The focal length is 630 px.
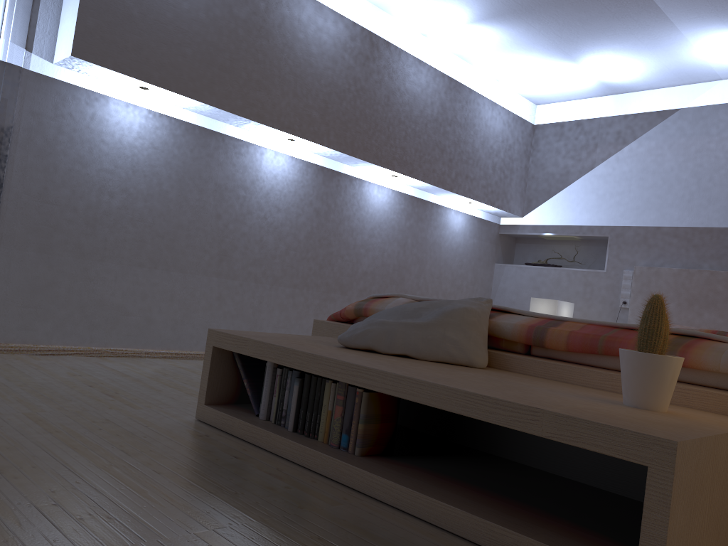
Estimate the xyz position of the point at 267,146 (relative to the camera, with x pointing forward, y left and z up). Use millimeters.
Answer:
(3861, 590, 773)

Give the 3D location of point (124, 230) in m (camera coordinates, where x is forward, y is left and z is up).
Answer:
(3.27, 1.24, 0.22)

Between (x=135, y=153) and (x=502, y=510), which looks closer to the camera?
(x=502, y=510)

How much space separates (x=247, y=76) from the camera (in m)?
3.47

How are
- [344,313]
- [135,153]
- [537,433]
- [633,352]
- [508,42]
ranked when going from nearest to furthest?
[537,433], [633,352], [344,313], [135,153], [508,42]

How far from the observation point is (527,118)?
550cm

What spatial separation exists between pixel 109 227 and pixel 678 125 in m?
4.04

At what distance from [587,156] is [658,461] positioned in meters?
4.51

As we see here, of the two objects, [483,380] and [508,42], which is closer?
[483,380]

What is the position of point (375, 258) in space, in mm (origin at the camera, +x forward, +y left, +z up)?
(4596, -86, 106)

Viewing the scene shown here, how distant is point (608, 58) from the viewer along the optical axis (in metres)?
4.44

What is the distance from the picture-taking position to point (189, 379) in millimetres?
2897

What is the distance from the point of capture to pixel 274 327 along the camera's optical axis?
3.99 metres

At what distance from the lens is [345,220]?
14.3 ft

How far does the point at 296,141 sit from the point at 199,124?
61 centimetres

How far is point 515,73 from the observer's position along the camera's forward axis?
16.2ft

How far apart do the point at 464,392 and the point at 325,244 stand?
2948 mm

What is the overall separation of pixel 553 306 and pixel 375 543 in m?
3.69

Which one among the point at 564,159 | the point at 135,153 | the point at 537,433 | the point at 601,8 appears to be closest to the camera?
the point at 537,433

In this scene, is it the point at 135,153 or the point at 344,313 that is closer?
the point at 344,313

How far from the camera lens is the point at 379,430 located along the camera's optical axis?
1724mm

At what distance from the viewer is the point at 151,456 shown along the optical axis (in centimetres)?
162

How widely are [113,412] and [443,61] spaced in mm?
3571
